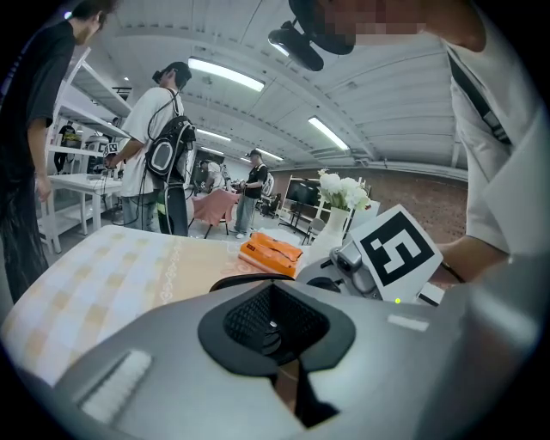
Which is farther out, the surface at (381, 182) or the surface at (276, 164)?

The surface at (276, 164).

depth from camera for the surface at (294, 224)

5.01 m.

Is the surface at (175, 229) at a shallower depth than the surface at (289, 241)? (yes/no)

No.

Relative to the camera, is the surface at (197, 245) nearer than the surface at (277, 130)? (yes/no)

Yes.

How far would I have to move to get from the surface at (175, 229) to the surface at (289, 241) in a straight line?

0.94 m.

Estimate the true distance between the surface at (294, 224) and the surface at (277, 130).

3.41 m.

